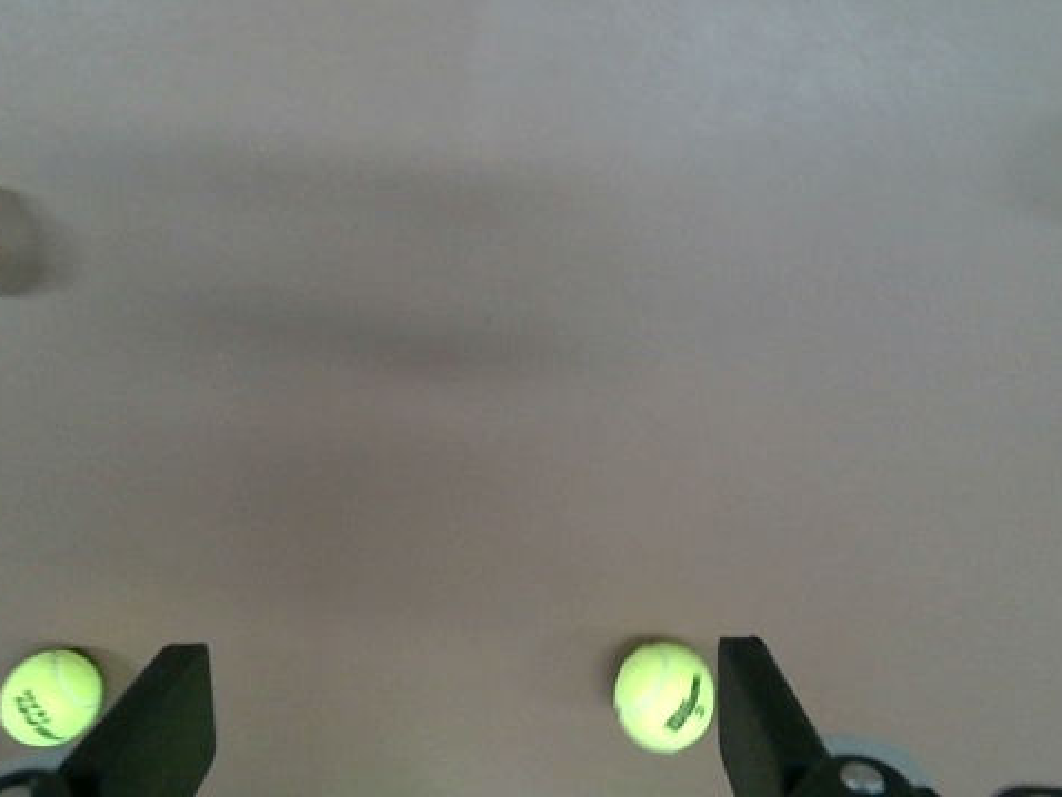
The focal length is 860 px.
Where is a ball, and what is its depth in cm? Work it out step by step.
Pixel: (663, 680)
Opposite edges: (664, 642), (664, 751)
Size in the image = 751 − 642 = 109 px
Physical size ≈ 7.0 cm
Depth = focal length × physical size / size in the image = 860 × 7.0 / 109 = 55.2 cm
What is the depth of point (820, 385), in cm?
55.8
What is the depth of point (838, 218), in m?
0.53
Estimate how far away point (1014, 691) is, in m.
0.60
